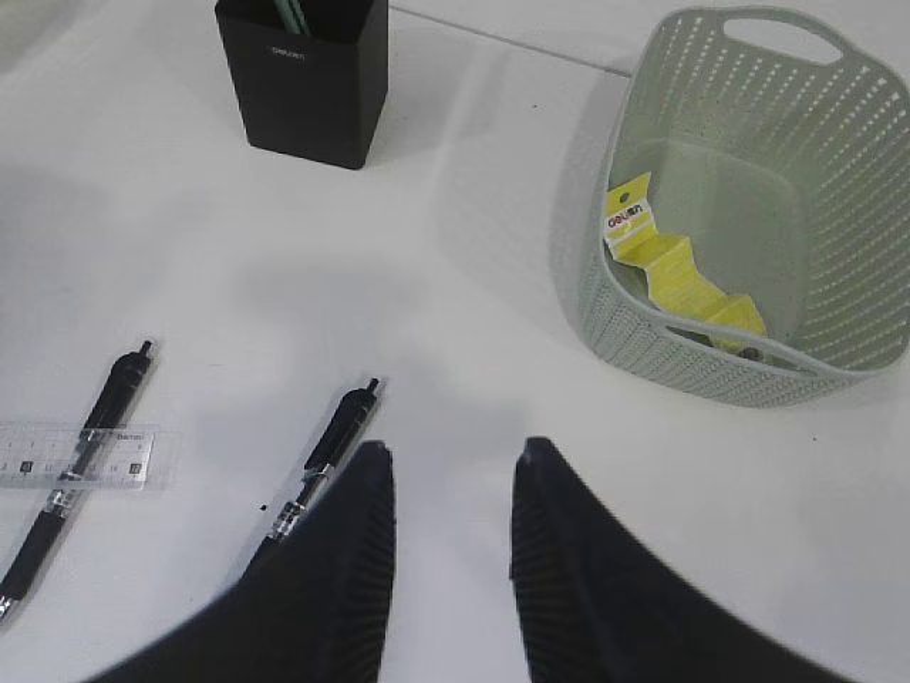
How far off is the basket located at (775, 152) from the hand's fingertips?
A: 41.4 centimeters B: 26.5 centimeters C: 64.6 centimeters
A
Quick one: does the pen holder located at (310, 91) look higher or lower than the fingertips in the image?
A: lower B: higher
B
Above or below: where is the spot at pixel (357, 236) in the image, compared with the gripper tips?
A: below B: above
B
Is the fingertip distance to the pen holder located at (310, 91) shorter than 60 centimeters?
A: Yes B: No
A
